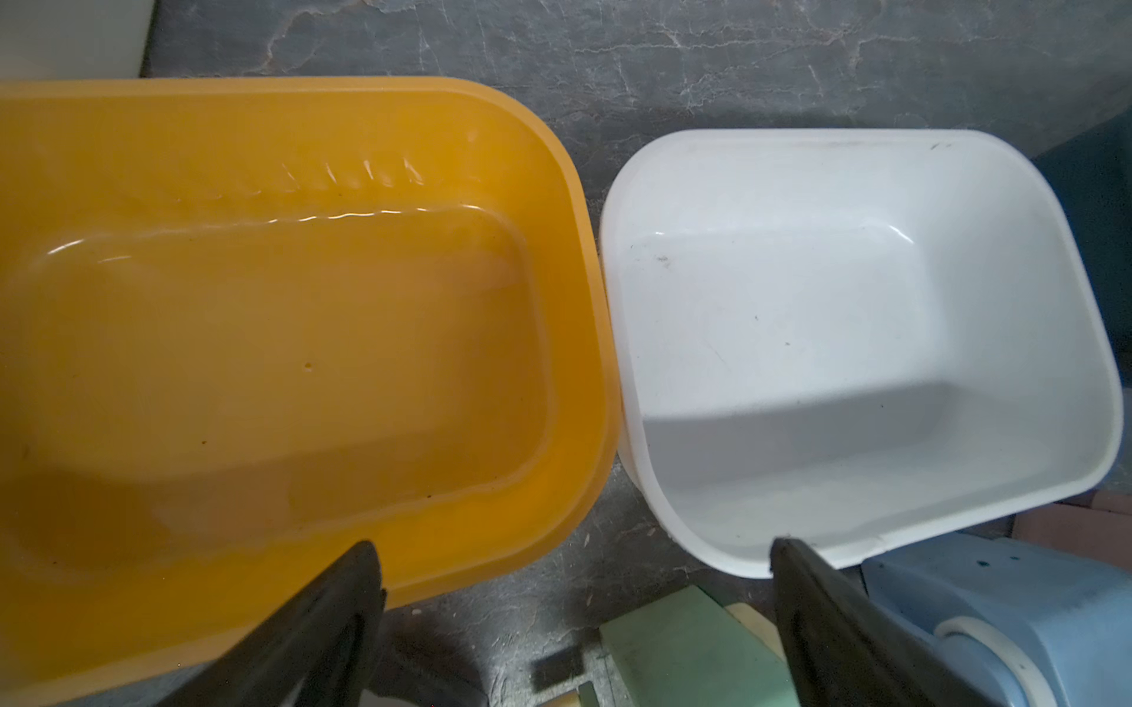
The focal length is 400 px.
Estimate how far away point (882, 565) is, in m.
0.200
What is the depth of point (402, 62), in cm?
21.6
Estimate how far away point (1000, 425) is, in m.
0.236
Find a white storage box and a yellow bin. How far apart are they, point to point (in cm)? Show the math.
White storage box: at (870, 384), depth ≈ 23.3 cm
Yellow bin: at (308, 340), depth ≈ 17.9 cm
Offset across the image ≈ 29.6 cm
Depth offset = 23.3 − 17.9 = 5.4 cm
Total distance = √(offset across the image² + depth offset²) = √(29.6² + 5.4²) = 30.1 cm
